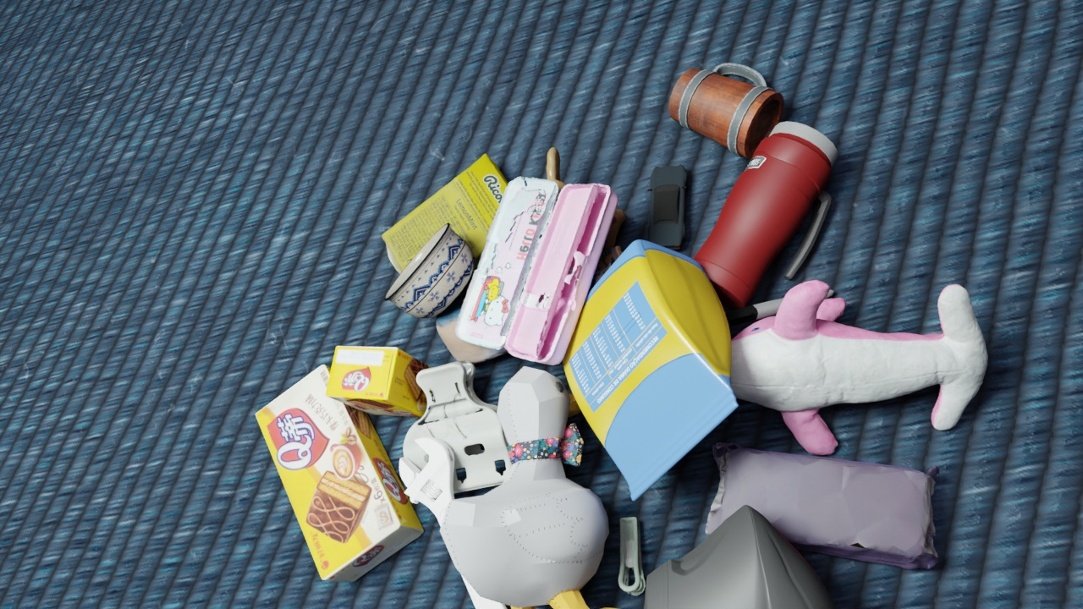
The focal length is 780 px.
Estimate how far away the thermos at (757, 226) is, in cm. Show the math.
Edge pixels: (817, 130), (714, 285)
Physical span across the view ≈ 20.3 cm
Span in the image = √((817 − 714)² + (285 − 130)²) = 186 px
Depth = focal length × physical span / span in the image = 780 × 20.3 / 186 = 85.1 cm
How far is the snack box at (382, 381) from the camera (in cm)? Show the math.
Edge pixels: (326, 394), (424, 395)
Physical span across the view ≈ 11.5 cm
Span in the image = √((424 − 326)² + (395 − 394)²) = 98 px
Depth = focal length × physical span / span in the image = 780 × 11.5 / 98 = 91.5 cm
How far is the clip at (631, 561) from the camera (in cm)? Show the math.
Edge pixels: (625, 517), (633, 596)
Physical span across the view ≈ 8.1 cm
Span in the image = √((633 − 625)² + (596 − 517)²) = 79 px
Depth = focal length × physical span / span in the image = 780 × 8.1 / 79 = 80.0 cm
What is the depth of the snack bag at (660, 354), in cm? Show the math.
Edge pixels: (604, 273), (699, 441)
Physical span across the view ≈ 18.9 cm
Span in the image = √((699 − 604)² + (441 − 273)²) = 193 px
Depth = focal length × physical span / span in the image = 780 × 18.9 / 193 = 76.4 cm
